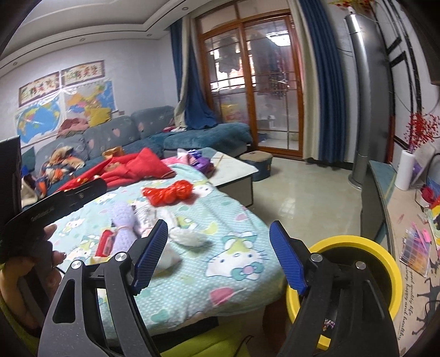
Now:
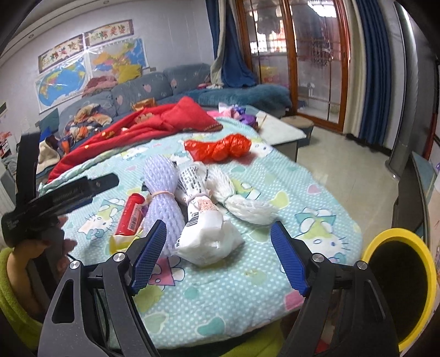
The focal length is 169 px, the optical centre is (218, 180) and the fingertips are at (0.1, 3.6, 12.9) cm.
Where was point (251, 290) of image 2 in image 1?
[184, 289]
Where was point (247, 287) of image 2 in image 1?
[181, 287]
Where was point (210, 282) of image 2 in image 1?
[158, 285]
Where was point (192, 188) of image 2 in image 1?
[144, 223]
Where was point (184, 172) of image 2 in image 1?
[140, 213]
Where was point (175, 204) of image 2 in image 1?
[132, 234]
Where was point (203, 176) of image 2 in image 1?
[153, 215]
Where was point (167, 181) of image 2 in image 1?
[127, 219]
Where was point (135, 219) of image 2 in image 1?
[107, 247]
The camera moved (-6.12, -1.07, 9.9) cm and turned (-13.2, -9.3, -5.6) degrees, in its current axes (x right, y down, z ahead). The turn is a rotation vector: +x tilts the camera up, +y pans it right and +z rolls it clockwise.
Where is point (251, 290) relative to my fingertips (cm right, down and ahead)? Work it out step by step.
In image 1: (184, 289)
Lens distortion: noticeable, but triangulation still works here
Without the rotation = (184, 289) rotated by (13.2, 9.3, 5.6) degrees = (207, 237)
Shift in y = 237 − 290 = -53 px
Pixels from centre = 237 − 180 = 57 px
Depth = (focal length × move down − pixels from centre × move ahead) / shift = (169 × (-1.07) − 57 × 9.9) / (-53) = (-180.83 − 564.3) / (-53) = -745.13 / (-53) = 14.1 cm
Right of the camera ≈ 3.3 cm
Down from the camera ≈ 11.1 cm
Offset = (right, down, depth) − fingertips = (3.3, 11.1, 14.1) − (0.1, 3.6, 12.9) = (3.2, 7.5, 1.2) cm
Would the fingertips close on that exact spot? no
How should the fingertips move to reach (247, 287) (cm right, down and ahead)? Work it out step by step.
In image 1: (181, 287)
Lens distortion: too large to triangulate
Estimated depth ≈ 15.2 cm
Right of the camera ≈ 3.0 cm
Down from the camera ≈ 11.4 cm
Offset = (right, down, depth) − fingertips = (3.0, 11.4, 15.2) − (0.1, 3.6, 12.9) = (2.9, 7.8, 2.3) cm
Would the fingertips close on that exact spot? no
